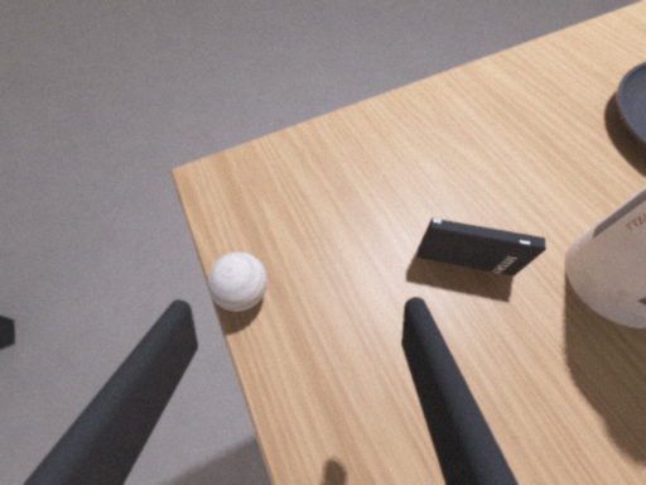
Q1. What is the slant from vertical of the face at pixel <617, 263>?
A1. 0 deg

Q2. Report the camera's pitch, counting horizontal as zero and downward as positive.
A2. 61 deg

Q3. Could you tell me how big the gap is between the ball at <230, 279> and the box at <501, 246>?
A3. 8.8 centimeters

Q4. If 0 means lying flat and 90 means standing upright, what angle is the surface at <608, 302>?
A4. 89 deg

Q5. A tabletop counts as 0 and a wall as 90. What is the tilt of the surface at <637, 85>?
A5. 30 deg

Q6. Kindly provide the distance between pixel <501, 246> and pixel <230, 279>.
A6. 13.7 centimeters

